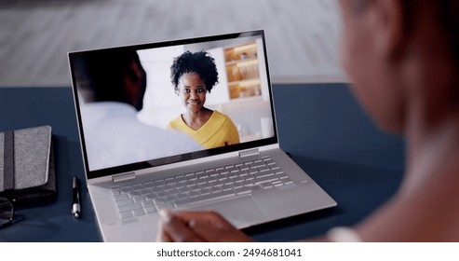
- What distance separates the notebook @ (x=180, y=142) from the camera in m?
- 1.64 meters
- What would you say the width of the black pen is in m?
- 0.01 meters
- Measure the width of the notebook @ (x=180, y=142) from the image. (in m)
- 0.40 meters
- Tell me how far into the scene the black pen sits, measured from the camera. (in m)
- 1.56 meters
- The laptop keyboard length in m?
- 0.30 meters
